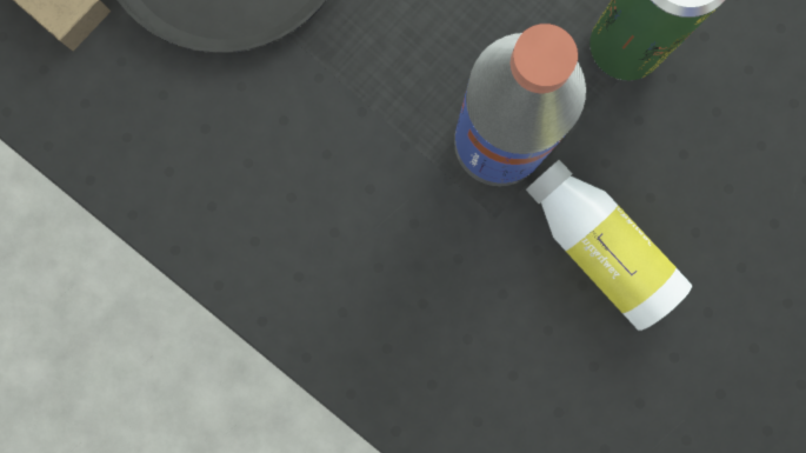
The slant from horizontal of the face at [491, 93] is 64 degrees.
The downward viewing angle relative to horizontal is 84 degrees.
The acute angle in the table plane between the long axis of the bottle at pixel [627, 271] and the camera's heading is 38 degrees.
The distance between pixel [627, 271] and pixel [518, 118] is 15.8 centimeters.
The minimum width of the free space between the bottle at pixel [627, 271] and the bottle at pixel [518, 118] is 0.6 centimeters.
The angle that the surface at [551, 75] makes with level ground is 0 degrees.
